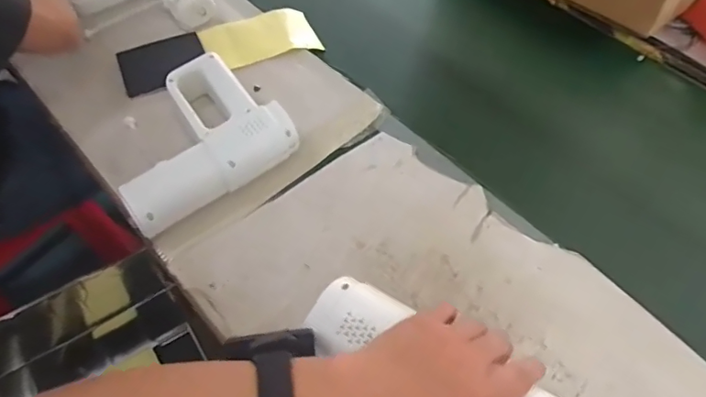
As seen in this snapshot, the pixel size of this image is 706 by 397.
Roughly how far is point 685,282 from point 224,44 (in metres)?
0.73

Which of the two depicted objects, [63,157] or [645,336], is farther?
[63,157]

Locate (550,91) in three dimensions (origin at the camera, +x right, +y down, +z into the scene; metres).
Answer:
(0.305, -0.166, 0.799)

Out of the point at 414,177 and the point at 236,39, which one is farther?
the point at 236,39

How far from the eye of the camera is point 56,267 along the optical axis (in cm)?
136.0

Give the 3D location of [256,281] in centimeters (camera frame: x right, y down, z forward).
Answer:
(-10.7, 9.2, 56.1)

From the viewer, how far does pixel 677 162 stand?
0.75 meters

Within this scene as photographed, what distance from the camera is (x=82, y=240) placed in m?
1.36

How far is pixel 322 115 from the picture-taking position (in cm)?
69.1

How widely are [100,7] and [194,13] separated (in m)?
0.17

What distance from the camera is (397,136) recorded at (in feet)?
2.20

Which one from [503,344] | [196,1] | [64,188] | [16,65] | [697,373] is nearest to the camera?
[503,344]

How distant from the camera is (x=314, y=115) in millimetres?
693

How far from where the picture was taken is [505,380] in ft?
1.18

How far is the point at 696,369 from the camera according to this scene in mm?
508

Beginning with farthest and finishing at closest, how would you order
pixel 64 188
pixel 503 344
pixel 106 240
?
pixel 106 240 → pixel 64 188 → pixel 503 344

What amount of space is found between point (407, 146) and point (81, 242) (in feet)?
3.57

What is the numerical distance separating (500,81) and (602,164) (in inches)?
7.67

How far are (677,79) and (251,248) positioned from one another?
68.5 cm

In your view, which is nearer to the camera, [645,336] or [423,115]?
[645,336]

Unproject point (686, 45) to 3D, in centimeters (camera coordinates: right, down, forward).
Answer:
(52.4, -24.2, 82.2)

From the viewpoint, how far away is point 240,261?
1.861 feet

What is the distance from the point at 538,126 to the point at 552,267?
30.5 cm
